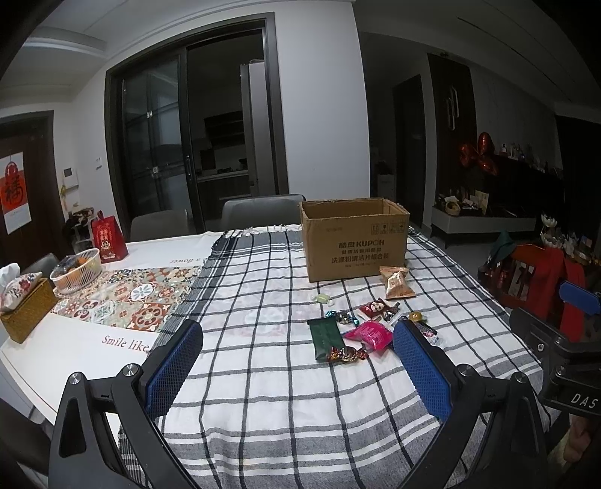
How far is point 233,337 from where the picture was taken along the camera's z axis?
371 mm

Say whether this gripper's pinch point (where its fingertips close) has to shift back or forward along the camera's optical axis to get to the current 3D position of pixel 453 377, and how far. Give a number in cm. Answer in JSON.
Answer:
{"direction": "back", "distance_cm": 7.1}

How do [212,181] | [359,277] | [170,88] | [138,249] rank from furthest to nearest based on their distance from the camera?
[212,181], [170,88], [138,249], [359,277]

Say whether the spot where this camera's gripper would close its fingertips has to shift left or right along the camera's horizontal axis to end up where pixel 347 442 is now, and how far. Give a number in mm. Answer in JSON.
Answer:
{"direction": "right", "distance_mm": 57}

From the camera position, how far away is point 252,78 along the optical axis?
54.00 inches

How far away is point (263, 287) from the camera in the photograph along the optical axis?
511 millimetres

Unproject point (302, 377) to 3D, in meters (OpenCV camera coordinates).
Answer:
(0.006, 0.170, 0.291)

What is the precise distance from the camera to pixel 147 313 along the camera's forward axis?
436 millimetres

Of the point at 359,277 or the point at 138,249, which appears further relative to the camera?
the point at 138,249

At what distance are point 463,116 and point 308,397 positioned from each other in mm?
3035

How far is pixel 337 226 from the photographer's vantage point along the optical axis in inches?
17.85

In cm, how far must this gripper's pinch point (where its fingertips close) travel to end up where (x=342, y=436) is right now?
19.6

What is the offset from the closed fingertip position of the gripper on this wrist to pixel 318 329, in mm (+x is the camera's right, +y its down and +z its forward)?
(34, 86, 236)

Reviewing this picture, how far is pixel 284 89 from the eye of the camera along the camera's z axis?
4.114 ft

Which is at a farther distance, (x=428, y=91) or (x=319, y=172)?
(x=428, y=91)

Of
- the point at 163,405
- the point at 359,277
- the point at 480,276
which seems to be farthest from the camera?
the point at 480,276

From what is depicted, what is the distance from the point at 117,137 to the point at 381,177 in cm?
351.8

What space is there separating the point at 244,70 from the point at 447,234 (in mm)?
2546

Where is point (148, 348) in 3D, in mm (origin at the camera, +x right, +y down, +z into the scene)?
(-278, 171, 340)

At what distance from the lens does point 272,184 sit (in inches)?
64.80

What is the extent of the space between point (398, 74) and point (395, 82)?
212 mm

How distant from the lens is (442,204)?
214.5 centimetres

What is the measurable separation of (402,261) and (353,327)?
227 mm

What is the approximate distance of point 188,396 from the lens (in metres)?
0.258

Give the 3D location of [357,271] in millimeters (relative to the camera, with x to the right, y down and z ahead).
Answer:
(133, 35, 507)

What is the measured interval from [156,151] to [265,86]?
3.273 feet

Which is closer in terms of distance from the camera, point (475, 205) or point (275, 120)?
point (275, 120)
